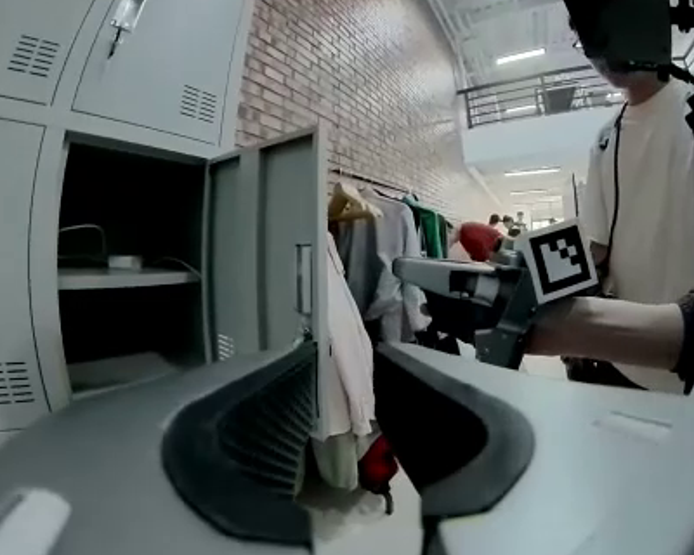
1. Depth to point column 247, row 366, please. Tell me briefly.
The distance between the lens and point column 247, row 366 is 8.3 centimetres.
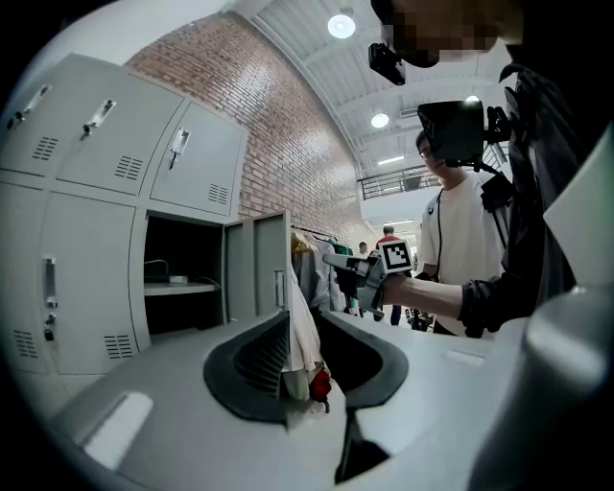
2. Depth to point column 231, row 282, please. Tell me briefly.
The distance between the lens and point column 231, row 282 is 42.5 centimetres.
